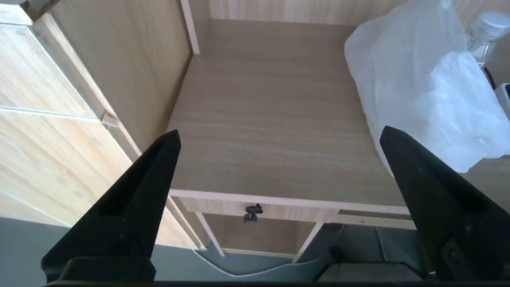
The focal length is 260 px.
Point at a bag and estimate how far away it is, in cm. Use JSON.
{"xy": [427, 96], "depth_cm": 30.8}
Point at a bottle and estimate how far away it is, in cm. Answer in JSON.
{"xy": [491, 25], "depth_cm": 33.2}
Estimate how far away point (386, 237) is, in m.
1.074
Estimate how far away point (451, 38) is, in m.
0.298
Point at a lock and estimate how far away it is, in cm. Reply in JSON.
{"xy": [253, 210], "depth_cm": 44.8}
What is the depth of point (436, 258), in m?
0.092
